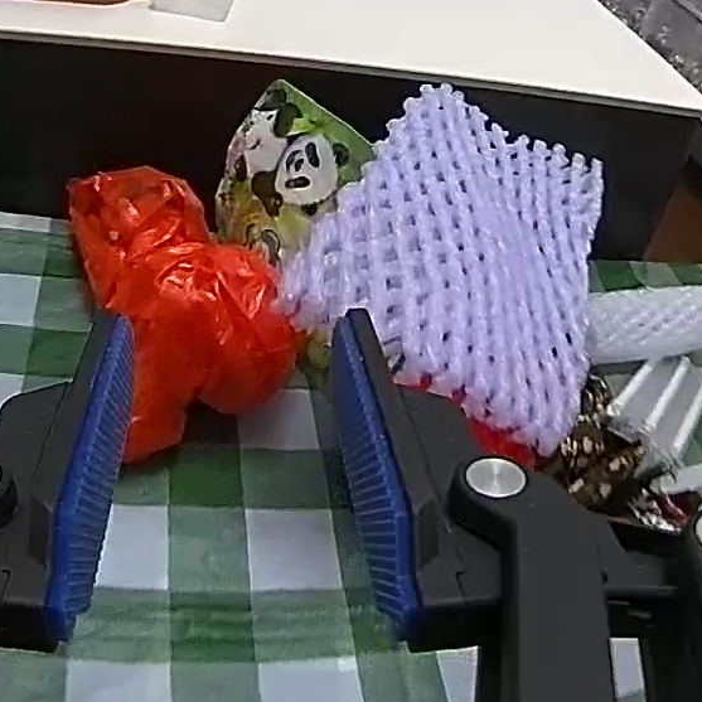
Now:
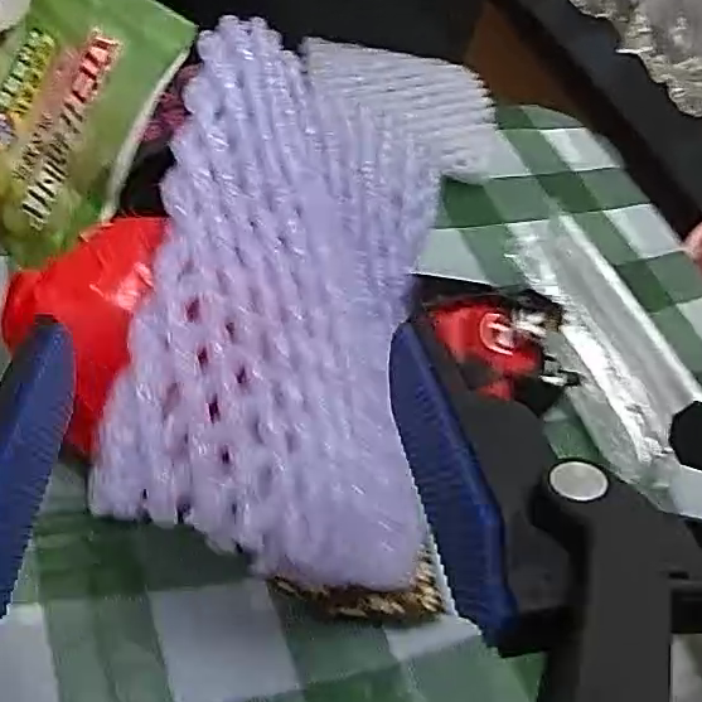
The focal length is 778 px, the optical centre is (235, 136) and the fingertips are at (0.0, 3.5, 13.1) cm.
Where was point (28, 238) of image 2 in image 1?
[327, 372]
